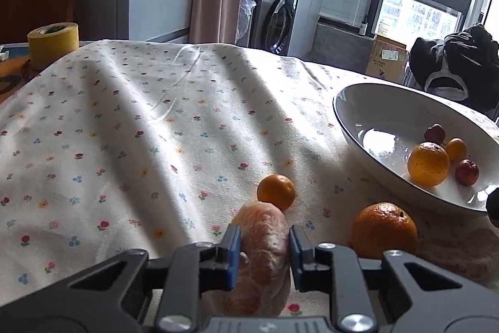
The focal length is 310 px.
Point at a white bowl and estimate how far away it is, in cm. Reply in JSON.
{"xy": [358, 113], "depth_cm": 30.2}
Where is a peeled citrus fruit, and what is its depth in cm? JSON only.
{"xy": [264, 256], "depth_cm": 11.8}
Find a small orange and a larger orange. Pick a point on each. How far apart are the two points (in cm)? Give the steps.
Small orange: pixel (276, 191), depth ≈ 19.7 cm
Larger orange: pixel (384, 229), depth ≈ 16.5 cm
Offset across the image ≈ 6.4 cm
Depth offset = 19.7 - 16.5 = 3.2 cm
Distance = √(offset across the image² + depth offset²) = √(6.4² + 3.2²) = 7.2 cm
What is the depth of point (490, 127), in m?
0.42
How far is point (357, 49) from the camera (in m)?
2.51
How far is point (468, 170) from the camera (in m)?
0.25
